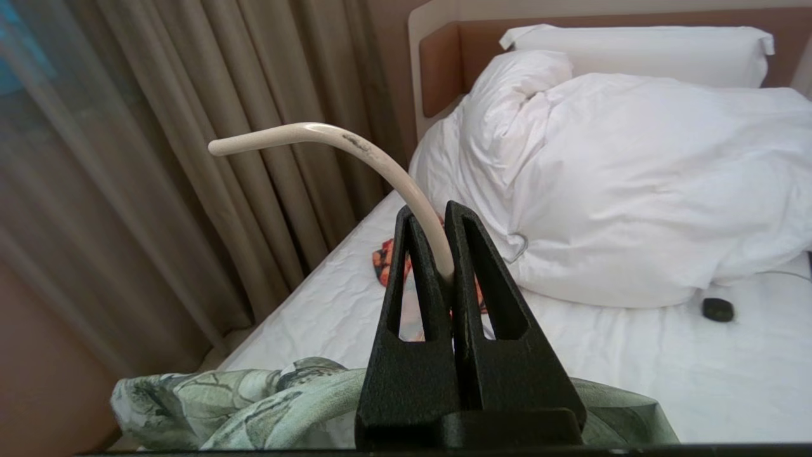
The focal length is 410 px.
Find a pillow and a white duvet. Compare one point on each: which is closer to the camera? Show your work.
Pillow: pixel (712, 56), depth ≈ 112.7 cm
White duvet: pixel (630, 176), depth ≈ 89.2 cm
Comparison: 89.2 < 112.7
Answer: white duvet
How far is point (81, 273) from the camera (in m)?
1.389
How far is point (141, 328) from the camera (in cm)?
159.8
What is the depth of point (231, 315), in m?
1.885
